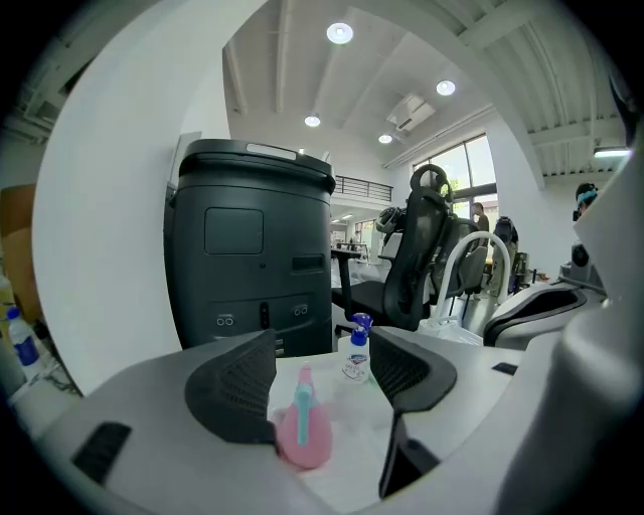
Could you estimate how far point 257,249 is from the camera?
1.297 feet

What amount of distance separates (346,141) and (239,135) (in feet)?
13.107

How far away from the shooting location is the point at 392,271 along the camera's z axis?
2.057 feet

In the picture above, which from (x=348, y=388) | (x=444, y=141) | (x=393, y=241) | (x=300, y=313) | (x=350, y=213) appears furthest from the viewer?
(x=350, y=213)

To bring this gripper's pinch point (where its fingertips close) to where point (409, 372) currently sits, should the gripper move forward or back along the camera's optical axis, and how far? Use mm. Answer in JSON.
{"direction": "back", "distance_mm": 59}

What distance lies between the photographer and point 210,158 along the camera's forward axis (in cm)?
28.1

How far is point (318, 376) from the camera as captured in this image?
10.93 inches

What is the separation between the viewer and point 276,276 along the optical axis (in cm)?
42.9

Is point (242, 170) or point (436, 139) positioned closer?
point (242, 170)

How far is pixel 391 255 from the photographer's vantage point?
116.0cm

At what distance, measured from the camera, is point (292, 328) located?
472 mm

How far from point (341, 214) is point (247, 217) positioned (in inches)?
250.37

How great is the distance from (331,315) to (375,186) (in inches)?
270.90

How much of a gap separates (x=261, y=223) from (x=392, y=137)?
7.110 meters

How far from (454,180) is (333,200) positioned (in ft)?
15.038

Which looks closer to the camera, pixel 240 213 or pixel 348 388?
pixel 348 388

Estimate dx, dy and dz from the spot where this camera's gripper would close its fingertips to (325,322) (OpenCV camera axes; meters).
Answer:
(0.005, 0.205, 0.461)

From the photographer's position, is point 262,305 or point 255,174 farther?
point 262,305

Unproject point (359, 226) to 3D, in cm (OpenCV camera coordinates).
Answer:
(163.0, -133.0, 643.5)

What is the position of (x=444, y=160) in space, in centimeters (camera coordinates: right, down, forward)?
(447.9, -356.8, 410.7)

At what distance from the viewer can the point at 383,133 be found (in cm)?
481.5

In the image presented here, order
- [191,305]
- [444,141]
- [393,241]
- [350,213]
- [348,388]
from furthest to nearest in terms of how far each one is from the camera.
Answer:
1. [350,213]
2. [444,141]
3. [393,241]
4. [191,305]
5. [348,388]

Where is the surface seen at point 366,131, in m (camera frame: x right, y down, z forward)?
(1.759, -5.003, 4.860)

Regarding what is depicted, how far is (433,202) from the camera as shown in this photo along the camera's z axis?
55.4 centimetres

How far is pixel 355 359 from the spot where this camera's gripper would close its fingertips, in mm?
200

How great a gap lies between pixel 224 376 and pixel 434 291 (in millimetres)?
1176

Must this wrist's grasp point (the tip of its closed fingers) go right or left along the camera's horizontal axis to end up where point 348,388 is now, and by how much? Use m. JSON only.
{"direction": "right", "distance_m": 0.046}
